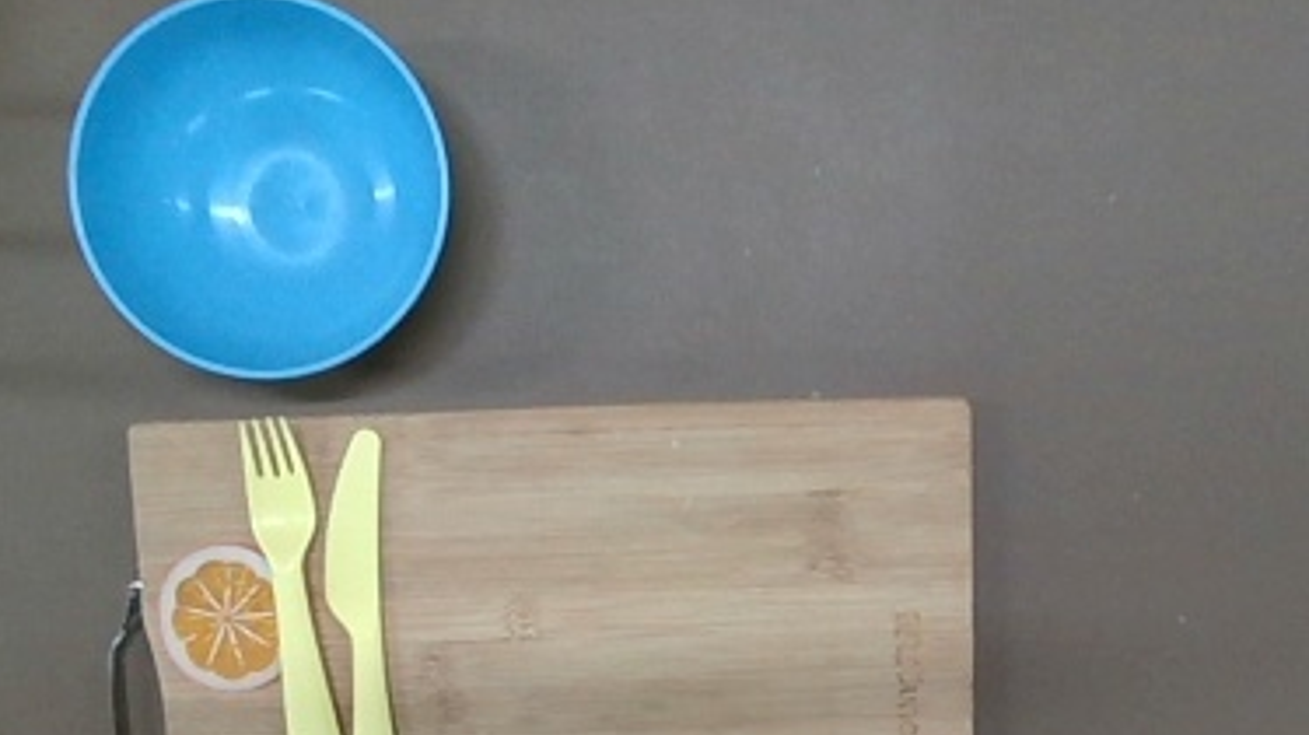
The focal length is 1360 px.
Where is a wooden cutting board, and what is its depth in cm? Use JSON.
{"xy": [680, 624], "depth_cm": 54.0}
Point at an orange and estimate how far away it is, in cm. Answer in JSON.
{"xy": [222, 631], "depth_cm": 53.7}
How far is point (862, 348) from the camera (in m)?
0.540
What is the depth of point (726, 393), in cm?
54.2
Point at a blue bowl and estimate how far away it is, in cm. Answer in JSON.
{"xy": [260, 169], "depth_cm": 51.6}
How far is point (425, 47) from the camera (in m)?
0.524
